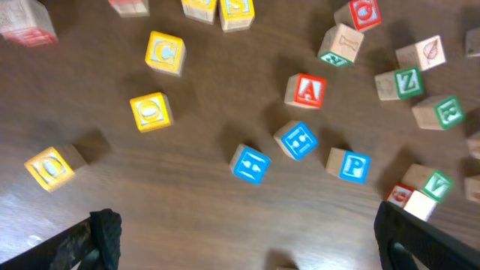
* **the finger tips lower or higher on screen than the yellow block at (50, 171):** Lower.
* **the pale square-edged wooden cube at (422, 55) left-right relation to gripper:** Right.
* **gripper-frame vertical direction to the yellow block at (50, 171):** Down.
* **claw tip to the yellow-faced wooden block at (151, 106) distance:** 17 cm.
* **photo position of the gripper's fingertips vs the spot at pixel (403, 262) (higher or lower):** Higher.
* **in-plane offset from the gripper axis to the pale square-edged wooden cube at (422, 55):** 20 cm right and 4 cm up.
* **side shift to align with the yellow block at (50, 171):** 18 cm left.
